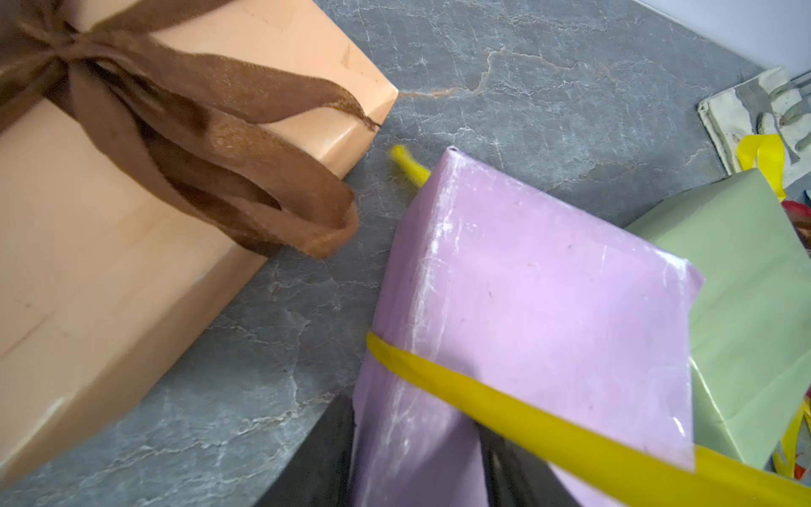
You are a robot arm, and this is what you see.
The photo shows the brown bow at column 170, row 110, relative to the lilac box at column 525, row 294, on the left.
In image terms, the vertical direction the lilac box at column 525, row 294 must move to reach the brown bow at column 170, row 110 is up.
